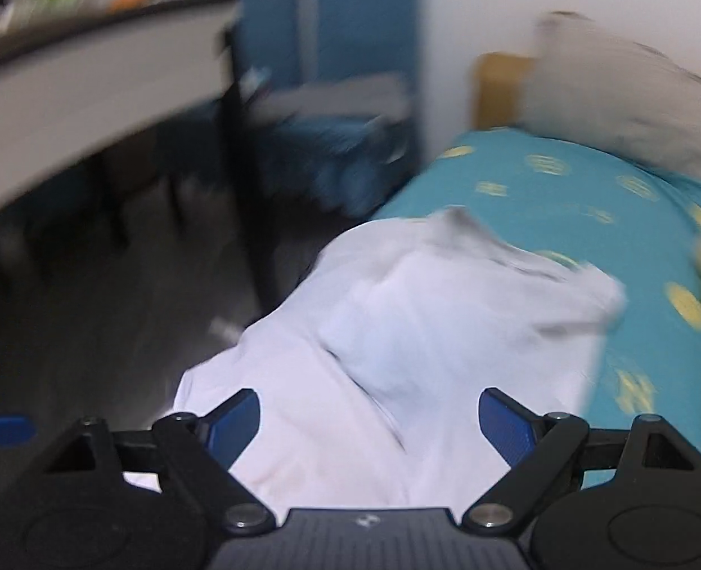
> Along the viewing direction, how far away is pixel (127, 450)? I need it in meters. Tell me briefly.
In this image, the depth of pixel (127, 450) is roughly 0.079 m.
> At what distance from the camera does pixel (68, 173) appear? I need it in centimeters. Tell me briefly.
Pixel (68, 173) is at a depth of 112.6 cm.
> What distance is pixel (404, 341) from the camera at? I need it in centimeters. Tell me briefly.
Measured from the camera, pixel (404, 341) is 38.2 cm away.
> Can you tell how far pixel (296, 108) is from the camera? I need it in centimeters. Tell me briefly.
From the viewpoint of this photo, pixel (296, 108) is 98.7 cm away.
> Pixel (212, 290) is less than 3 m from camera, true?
yes
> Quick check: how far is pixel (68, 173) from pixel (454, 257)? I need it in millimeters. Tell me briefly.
The estimated distance from pixel (454, 257) to pixel (68, 173) is 1284 mm.
